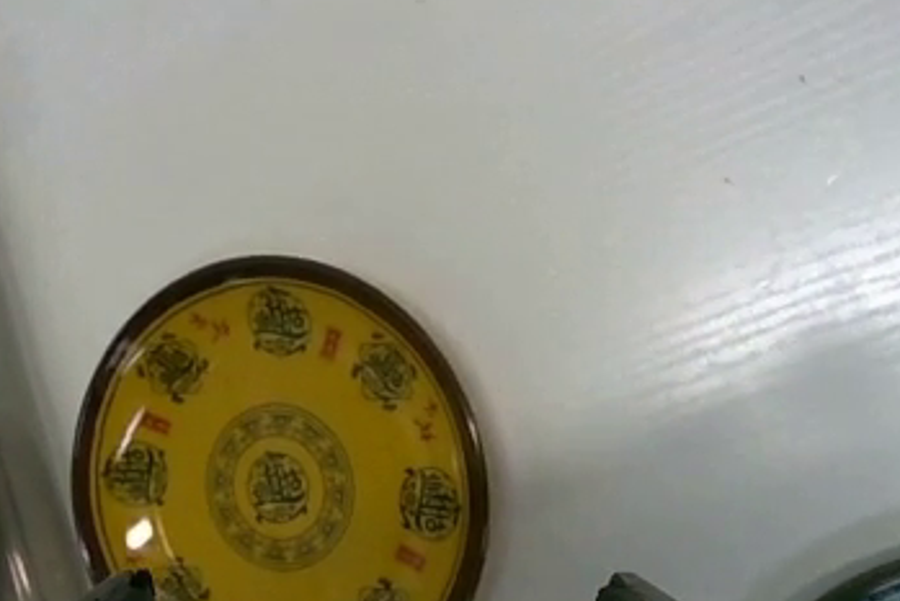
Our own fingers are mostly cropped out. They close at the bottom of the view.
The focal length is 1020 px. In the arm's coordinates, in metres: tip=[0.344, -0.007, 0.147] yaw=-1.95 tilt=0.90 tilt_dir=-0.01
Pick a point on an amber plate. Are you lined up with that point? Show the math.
Amber plate: pixel (284, 491)
Spot straight below the gripper: (611, 498)
Gap right in the picture ≈ -0.105 m
Gap up in the picture ≈ 0.000 m
Picture right, in the arm's axes = (cos(yaw), sin(yaw)) = (cos(-1.95), sin(-1.95)) = (-0.370, -0.929)
Picture up, in the arm's axes = (-sin(yaw), cos(yaw)) = (0.929, -0.370)
Move = gap right × picture right + gap up × picture up = -0.105 × (-0.370, -0.929) + 0.000 × (0.929, -0.370) = (0.039, 0.098) m
Goal = tip + move = (0.344, -0.007) + (0.039, 0.098) = (0.383, 0.091) m
Length of the move = √(0.039² + 0.098²) = 0.105 m
Lined up (within 0.02 m)? 0.105 ≥ 0.02, so no
